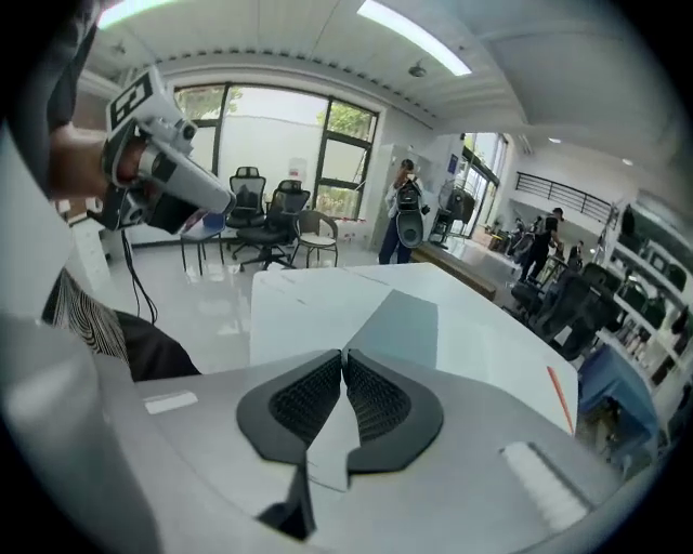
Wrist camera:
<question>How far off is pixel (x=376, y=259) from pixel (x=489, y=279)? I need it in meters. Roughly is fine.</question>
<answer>1.99 meters.</answer>
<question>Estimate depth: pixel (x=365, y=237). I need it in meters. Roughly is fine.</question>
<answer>3.03 meters.</answer>
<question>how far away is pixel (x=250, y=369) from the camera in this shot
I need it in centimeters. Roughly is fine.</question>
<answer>17 centimeters.</answer>
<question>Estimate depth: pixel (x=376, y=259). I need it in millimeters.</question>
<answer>2659 millimeters.</answer>
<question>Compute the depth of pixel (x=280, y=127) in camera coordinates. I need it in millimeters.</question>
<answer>2040 millimeters.</answer>
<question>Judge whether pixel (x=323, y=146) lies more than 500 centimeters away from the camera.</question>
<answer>No.</answer>
